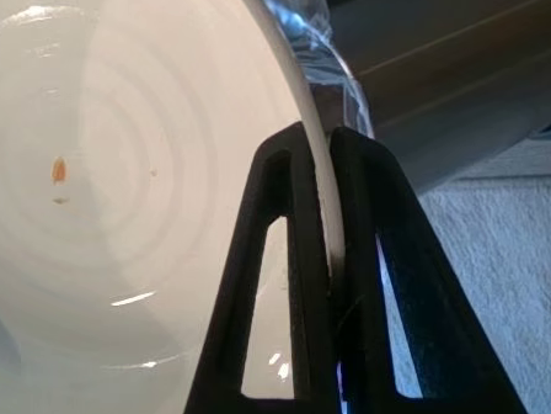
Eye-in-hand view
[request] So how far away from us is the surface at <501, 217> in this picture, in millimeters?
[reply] Somewhere near 884 mm.
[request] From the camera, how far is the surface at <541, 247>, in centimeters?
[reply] 85.2 cm, roughly.
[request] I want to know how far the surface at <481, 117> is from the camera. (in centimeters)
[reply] Around 60.6 cm.
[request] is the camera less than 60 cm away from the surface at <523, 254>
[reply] No
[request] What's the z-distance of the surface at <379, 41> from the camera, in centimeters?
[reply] Around 54.6 cm.
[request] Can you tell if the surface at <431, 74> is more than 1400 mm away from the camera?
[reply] No
